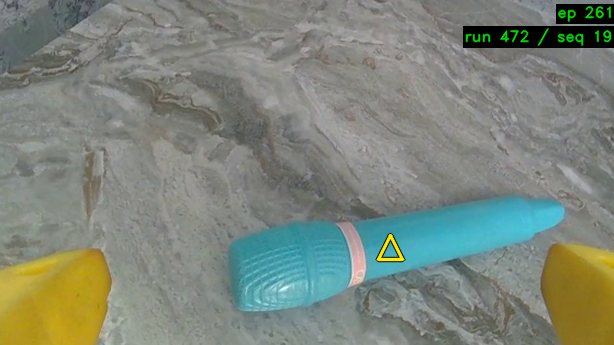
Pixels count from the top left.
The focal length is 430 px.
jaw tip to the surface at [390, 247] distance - 6.5 inches.
